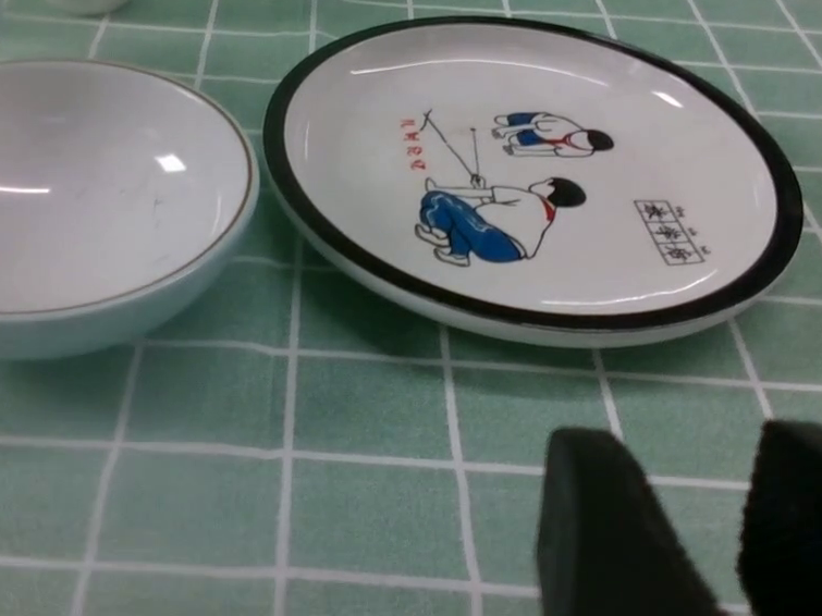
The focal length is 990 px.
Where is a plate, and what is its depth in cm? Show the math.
Location: (534, 182)
Opposite edges: (264, 134), (801, 229)
Span in the image = sqrt((801 - 264)^2 + (229 - 134)^2) = 545 px
Actual span ≈ 19.1 cm
Distance = focal length * actual span / span in the image = 990 * 19.1 / 545 = 34.7 cm
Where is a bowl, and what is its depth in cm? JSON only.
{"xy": [31, 209], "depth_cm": 34.4}
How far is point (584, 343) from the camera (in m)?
0.30
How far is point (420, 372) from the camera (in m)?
0.31
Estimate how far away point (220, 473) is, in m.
0.28
